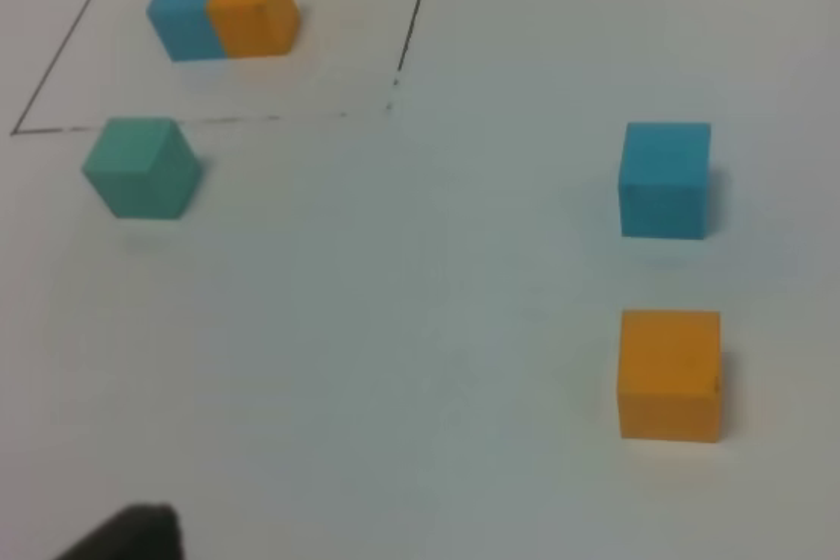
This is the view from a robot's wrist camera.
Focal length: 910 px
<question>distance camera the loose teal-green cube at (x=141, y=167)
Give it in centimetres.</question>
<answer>Somewhere near 46.4 cm.</answer>
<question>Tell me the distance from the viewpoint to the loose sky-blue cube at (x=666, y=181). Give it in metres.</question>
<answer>Estimated at 0.407 m.</answer>
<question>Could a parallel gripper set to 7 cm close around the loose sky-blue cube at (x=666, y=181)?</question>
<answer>yes</answer>
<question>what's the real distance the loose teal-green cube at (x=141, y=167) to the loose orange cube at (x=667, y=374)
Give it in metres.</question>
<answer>Best guess: 0.284 m.</answer>
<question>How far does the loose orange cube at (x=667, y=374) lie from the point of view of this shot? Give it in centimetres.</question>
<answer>It's about 35.2 cm away.</answer>
